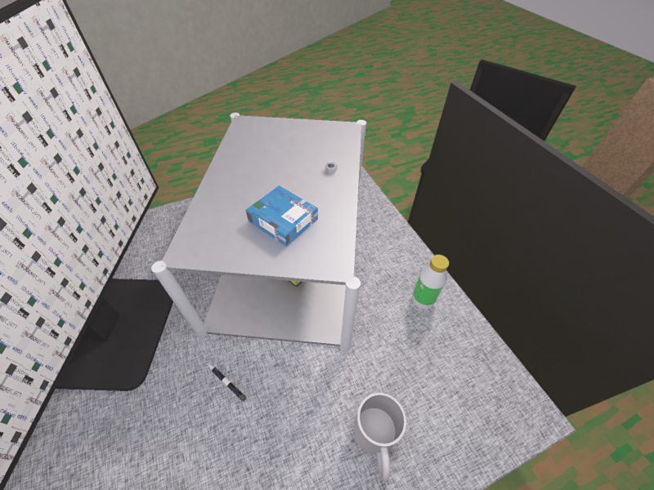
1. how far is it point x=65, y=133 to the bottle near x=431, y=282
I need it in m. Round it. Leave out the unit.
0.63
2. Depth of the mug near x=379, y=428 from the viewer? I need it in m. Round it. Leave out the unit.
0.54
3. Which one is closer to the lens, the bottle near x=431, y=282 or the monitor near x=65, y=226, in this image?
monitor
